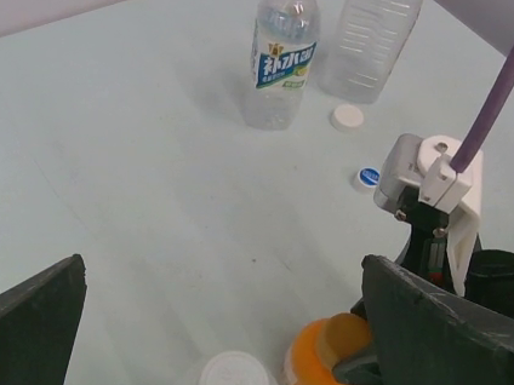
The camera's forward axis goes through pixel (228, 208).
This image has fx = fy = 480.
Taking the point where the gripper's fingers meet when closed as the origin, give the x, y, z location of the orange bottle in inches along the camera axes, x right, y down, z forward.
[2.9, 3.1, 7.6]
